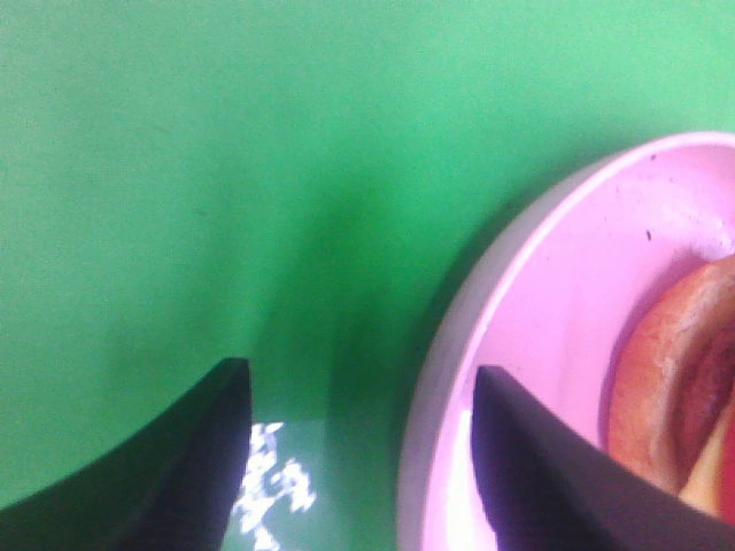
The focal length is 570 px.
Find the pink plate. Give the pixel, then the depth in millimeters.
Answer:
(516, 343), 164 millimeters

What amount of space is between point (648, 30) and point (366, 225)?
0.113 m

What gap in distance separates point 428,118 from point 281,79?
0.131ft

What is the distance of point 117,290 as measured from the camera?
0.421ft

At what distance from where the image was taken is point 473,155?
160 mm

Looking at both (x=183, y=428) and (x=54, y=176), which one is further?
(x=54, y=176)

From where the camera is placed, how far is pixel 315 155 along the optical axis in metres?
0.141

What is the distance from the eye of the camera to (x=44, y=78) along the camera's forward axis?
12.0 centimetres

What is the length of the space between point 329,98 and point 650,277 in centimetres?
11.6

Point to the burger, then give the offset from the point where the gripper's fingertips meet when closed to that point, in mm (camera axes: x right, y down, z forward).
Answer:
(677, 401), offset (91, 12, 52)

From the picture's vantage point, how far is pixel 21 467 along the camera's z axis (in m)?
0.125

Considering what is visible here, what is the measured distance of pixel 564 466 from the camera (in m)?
0.091

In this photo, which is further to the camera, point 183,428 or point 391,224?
point 391,224

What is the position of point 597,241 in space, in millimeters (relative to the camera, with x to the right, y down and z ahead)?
(69, -4, 173)

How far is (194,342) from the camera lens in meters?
0.134

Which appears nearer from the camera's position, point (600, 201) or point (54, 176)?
point (54, 176)

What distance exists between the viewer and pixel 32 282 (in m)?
0.123

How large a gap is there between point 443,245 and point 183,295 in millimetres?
69

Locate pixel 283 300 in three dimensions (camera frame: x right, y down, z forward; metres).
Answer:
(-0.021, 0.011, 0.142)
